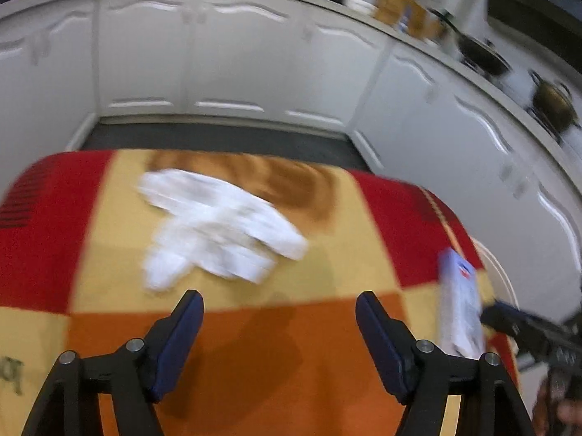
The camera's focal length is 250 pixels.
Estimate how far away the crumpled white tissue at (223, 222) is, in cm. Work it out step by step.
Physical size ~ 6.7 cm
Endpoints: (221, 179), (227, 277)
Apparent size = sqrt((227 - 221)**2 + (277 - 179)**2) = 98 px
Distance from the camera = focal length * physical size / apparent size = 250 * 6.7 / 98 = 17.1 cm
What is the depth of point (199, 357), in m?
0.133
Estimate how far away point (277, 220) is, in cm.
19.4
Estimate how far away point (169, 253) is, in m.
0.153
